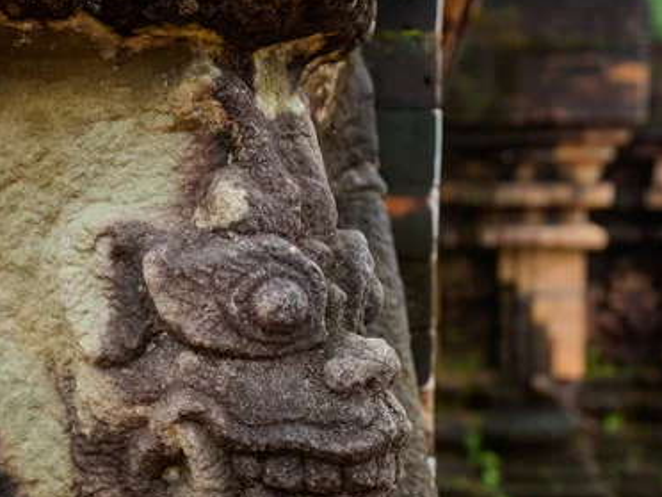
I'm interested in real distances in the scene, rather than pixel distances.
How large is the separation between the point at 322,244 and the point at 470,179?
258cm

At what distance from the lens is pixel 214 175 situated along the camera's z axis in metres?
0.81

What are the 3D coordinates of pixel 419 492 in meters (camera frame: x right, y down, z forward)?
(0.09, 0.26, 1.03)

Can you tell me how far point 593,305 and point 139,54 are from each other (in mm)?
3389

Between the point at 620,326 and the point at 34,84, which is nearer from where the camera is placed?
the point at 34,84

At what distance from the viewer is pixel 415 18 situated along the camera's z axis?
1568 mm

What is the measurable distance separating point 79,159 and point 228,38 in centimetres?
17

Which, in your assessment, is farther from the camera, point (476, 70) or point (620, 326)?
point (620, 326)

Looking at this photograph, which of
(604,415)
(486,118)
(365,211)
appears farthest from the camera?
(604,415)

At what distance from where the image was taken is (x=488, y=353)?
3.39 metres

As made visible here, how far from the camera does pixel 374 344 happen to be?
802 mm

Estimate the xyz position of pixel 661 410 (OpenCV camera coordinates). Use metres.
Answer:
(1.29, 0.63, 3.80)

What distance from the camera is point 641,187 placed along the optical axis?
12.7ft

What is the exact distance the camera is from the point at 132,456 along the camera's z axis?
2.55 ft

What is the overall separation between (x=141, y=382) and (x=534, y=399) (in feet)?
8.65

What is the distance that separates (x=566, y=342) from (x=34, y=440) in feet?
8.99

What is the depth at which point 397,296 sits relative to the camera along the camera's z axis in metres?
1.13

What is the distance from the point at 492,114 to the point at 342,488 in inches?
102

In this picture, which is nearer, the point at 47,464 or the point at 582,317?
the point at 47,464

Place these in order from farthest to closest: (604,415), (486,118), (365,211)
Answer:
1. (604,415)
2. (486,118)
3. (365,211)

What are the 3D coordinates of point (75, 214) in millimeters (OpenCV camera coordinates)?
(-215, -28, 822)

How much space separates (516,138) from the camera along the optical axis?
10.7 feet

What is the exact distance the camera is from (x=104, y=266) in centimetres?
79
